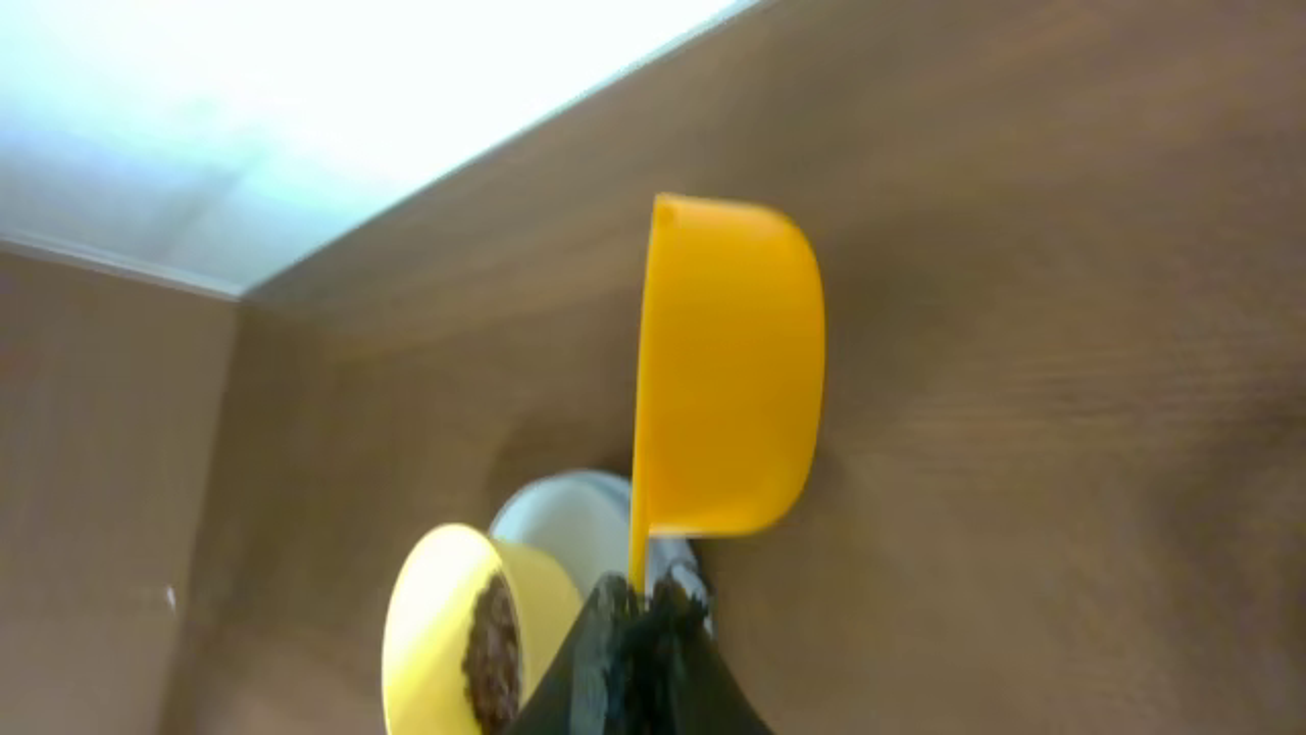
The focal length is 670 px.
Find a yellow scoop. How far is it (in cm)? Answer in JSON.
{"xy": [731, 327], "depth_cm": 10.2}
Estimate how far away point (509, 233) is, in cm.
48.5
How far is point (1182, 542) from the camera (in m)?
0.19
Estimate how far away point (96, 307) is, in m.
0.82
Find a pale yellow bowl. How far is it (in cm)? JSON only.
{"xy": [456, 560], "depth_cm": 32.5}
